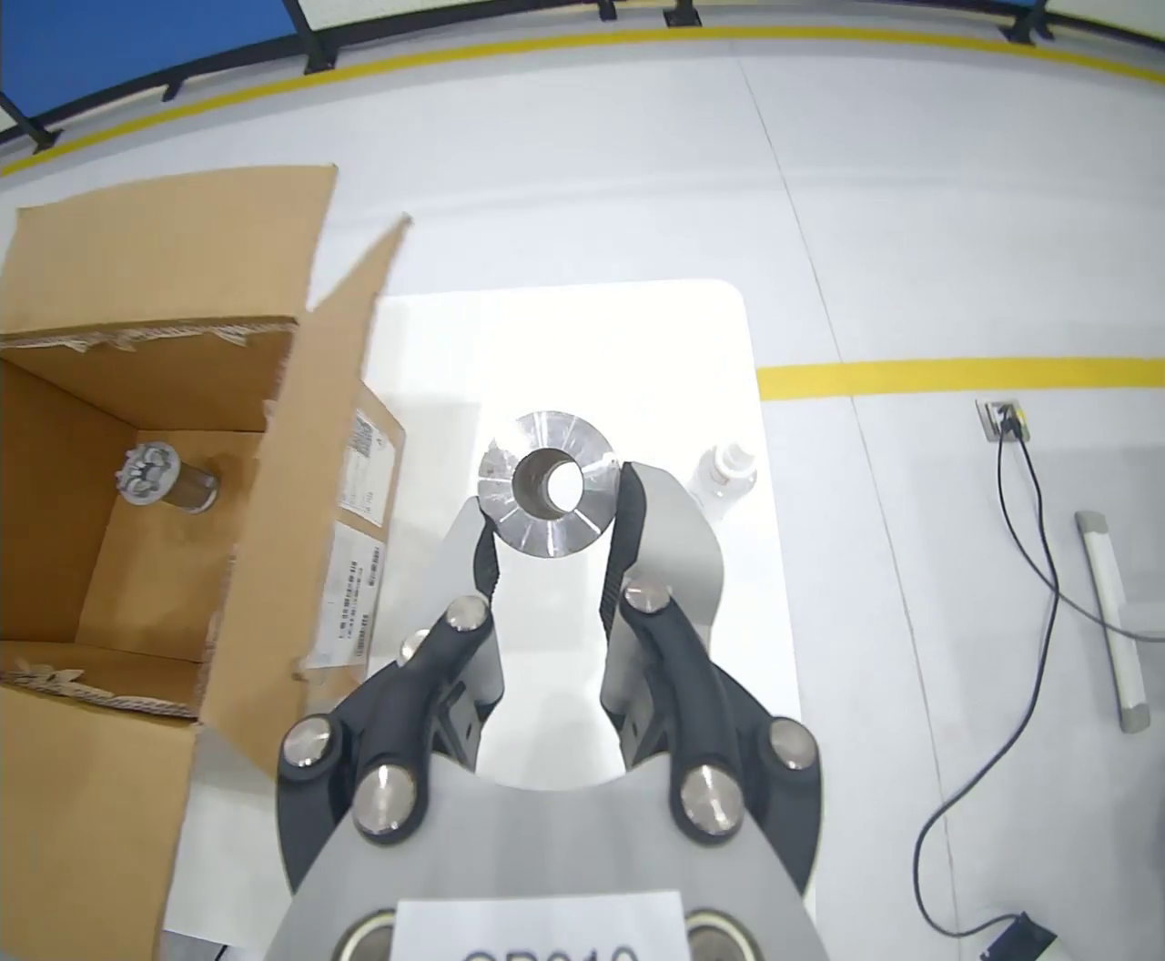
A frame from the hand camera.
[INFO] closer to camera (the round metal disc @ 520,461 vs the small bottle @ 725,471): The round metal disc
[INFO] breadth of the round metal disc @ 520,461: 36 mm
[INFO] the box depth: 280 mm
